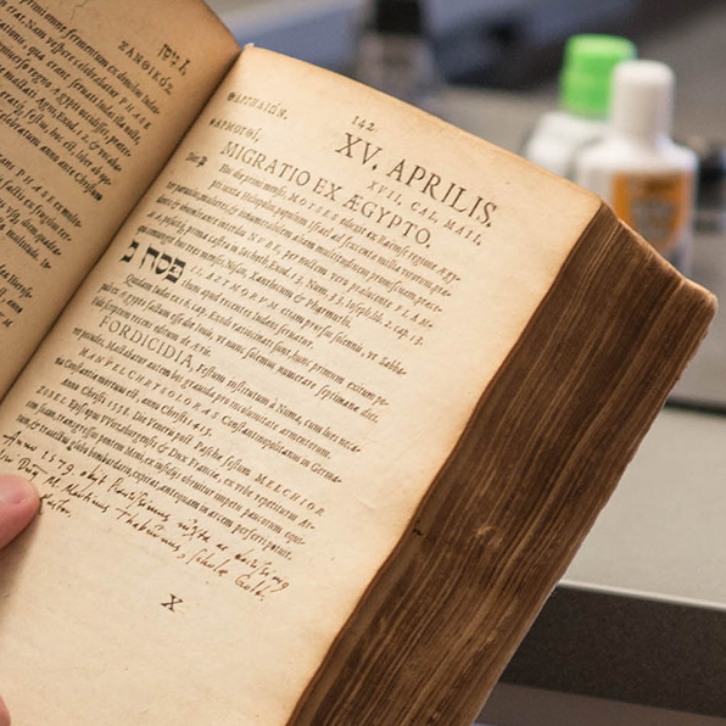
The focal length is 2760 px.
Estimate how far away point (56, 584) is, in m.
0.656
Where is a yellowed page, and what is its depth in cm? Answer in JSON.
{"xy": [247, 434], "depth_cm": 64.7}
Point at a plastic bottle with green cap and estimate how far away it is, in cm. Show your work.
Pixel: (577, 104)
Edge pixels: (547, 169), (607, 35)
Size in the image = sqrt((607 - 547)^2 + (169 - 35)^2) = 147 px
Actual size: about 4.8 cm
Distance from the camera = focal length * actual size / size in the image = 2760 * 4.8 / 147 = 90.1 cm
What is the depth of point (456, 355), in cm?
64.0
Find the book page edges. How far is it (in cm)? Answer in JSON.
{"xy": [457, 591], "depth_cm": 64.8}
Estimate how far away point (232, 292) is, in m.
0.655
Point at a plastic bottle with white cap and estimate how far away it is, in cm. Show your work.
Pixel: (643, 160)
Edge pixels: (625, 63), (679, 268)
Size in the image = sqrt((679 - 625)^2 + (268 - 63)^2) = 212 px
Actual size: about 6.5 cm
Distance from the camera = focal length * actual size / size in the image = 2760 * 6.5 / 212 = 84.6 cm
